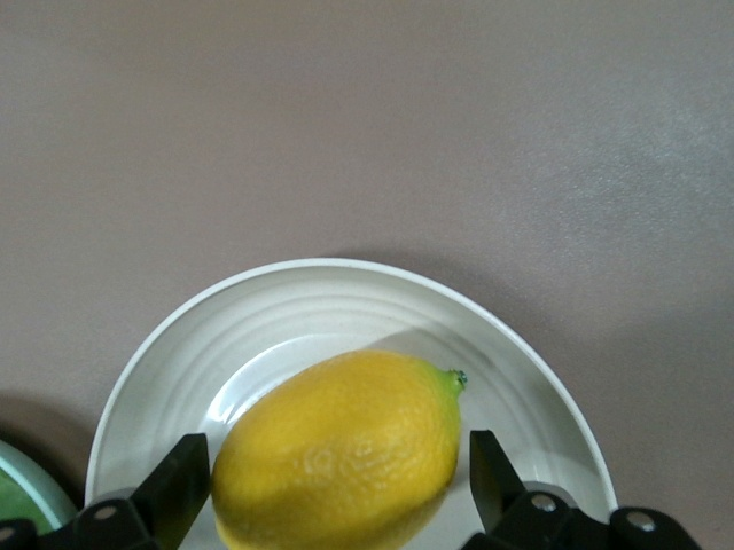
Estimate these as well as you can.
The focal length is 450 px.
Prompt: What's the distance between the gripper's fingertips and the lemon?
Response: around 4.2 centimeters

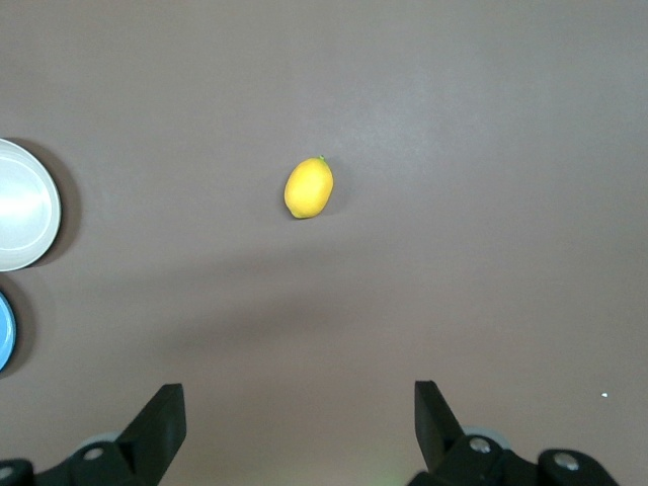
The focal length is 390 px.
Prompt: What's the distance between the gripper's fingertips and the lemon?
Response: around 38.9 centimeters

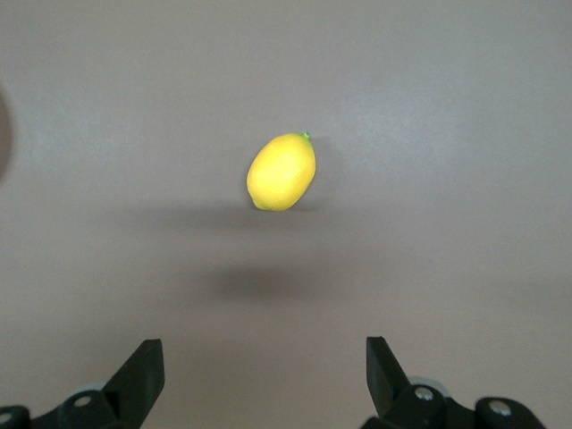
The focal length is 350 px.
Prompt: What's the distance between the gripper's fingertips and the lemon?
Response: around 20.3 centimeters

